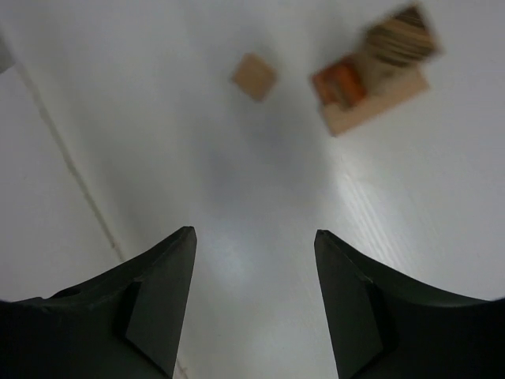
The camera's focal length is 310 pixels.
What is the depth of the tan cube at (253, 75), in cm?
27.9
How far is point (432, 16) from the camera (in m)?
0.267
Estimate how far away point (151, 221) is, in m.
0.336
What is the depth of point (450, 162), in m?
0.280
